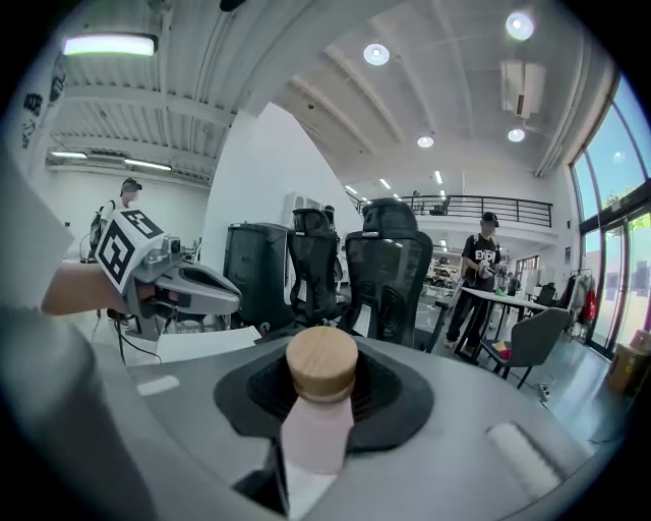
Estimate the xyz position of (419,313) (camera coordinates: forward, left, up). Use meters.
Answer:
(2.901, -2.038, -1.176)

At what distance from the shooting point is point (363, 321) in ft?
2.39

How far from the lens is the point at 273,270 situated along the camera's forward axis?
1.37 metres

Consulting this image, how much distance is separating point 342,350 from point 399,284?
2.185 feet

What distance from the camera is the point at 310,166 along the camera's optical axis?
294.6 cm

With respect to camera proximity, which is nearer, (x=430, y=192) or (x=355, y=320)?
(x=355, y=320)

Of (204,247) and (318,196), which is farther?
(318,196)

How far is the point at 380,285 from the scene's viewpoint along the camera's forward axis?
0.74m

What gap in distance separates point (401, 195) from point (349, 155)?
2755mm

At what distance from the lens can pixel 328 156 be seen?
542.1 cm

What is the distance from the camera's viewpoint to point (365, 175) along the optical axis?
563.9 centimetres

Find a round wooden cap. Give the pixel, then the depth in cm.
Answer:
(322,363), 6.6 cm

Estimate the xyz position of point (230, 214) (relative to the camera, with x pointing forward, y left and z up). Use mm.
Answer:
(1471, 1021, 489)

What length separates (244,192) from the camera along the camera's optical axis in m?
1.57

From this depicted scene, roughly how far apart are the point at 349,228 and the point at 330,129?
3.82 m

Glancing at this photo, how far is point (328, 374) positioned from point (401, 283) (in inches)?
26.44

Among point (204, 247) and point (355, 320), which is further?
point (204, 247)

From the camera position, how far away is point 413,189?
5169 millimetres
